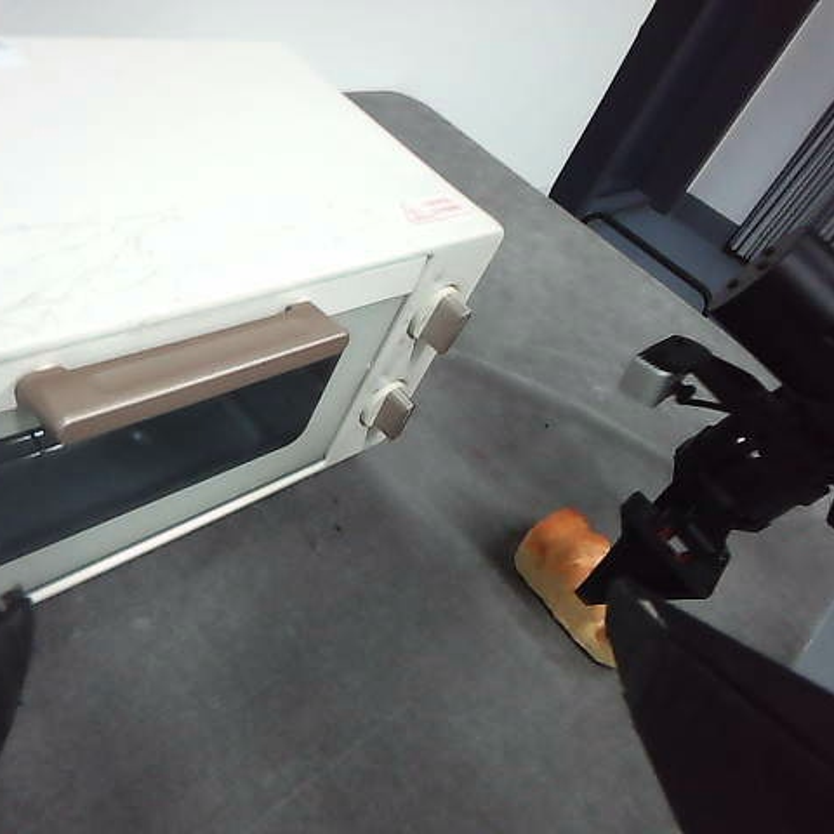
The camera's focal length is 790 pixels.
Please report the left/right offset of the golden-orange bread from the gripper. In inches, please.
That's 6.1 inches right.

what's the forward distance to the golden-orange bread from the fingertips along the gripper's pointing direction
In inches, please.
About 13.7 inches.

